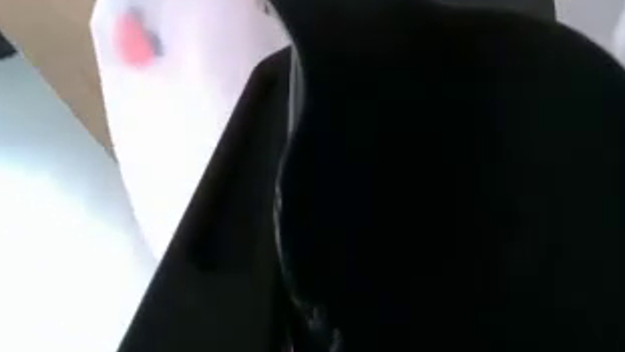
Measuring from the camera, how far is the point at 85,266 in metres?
1.645

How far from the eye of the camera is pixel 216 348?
75 mm

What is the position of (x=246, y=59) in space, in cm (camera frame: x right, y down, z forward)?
(-3.0, -5.4, 30.3)

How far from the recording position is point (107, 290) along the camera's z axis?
159.4 cm

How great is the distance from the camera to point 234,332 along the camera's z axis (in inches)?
2.99

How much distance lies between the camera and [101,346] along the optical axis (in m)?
1.590

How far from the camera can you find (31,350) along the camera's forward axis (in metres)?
1.747

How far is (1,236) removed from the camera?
186.3 cm

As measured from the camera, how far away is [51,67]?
19.83 inches

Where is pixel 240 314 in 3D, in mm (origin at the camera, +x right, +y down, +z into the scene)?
(-8, 16, 78)

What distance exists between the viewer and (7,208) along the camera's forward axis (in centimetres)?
185.4

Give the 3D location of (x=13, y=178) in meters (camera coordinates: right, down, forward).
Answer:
(-0.819, 0.001, 1.851)
